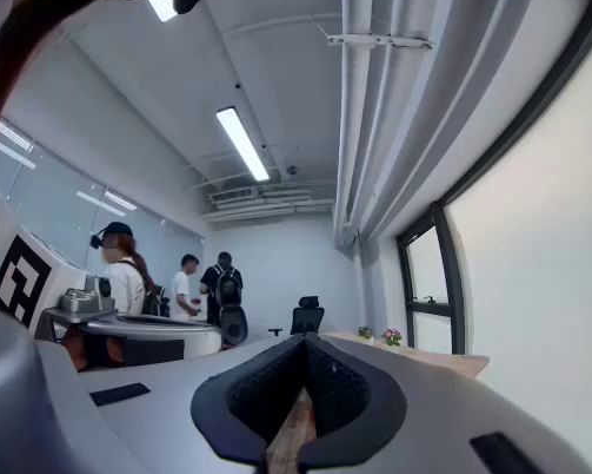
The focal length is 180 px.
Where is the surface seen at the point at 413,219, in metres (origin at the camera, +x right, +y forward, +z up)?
(1.237, 1.666, 0.194)

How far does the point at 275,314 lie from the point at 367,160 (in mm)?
3091

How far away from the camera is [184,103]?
1.960 meters

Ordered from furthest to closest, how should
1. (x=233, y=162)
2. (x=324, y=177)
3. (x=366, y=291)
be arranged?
(x=324, y=177) > (x=233, y=162) > (x=366, y=291)

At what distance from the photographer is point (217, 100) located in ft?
6.602

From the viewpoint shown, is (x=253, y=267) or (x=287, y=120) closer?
(x=287, y=120)

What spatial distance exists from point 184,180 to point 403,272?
4.155m

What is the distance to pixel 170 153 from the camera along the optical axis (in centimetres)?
281.0

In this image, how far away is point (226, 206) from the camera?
366.7cm

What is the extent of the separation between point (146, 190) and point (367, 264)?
12.764ft

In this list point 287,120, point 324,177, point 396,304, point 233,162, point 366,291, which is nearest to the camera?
point 396,304

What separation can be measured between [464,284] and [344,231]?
2.013 metres

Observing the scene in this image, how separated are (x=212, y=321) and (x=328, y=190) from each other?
3.026 metres

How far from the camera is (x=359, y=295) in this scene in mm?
2741

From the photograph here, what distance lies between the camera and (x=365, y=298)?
272.2 cm

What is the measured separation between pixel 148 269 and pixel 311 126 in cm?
334.6

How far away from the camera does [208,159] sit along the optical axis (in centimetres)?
294.3

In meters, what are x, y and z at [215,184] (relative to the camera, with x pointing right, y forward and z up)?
(-1.777, 3.741, 1.175)

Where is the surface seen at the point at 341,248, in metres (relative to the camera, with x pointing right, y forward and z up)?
(0.935, 3.541, -0.224)

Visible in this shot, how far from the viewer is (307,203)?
3407 mm

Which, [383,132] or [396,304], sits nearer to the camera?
[383,132]

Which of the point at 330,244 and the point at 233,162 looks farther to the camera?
the point at 330,244

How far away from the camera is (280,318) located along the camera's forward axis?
10.675 feet
